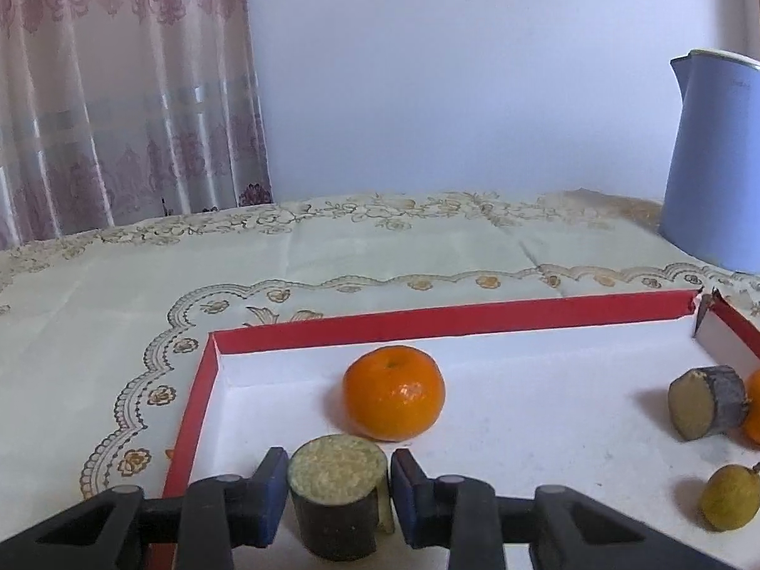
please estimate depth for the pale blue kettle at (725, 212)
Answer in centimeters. I'd say 35.1 cm.
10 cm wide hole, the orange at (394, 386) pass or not yes
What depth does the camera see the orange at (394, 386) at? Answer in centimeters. 19.5 cm from the camera.
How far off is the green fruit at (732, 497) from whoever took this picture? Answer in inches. The camera is 5.3 in from the green fruit at (732, 497).
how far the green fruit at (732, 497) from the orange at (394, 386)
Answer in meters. Close to 0.157 m.
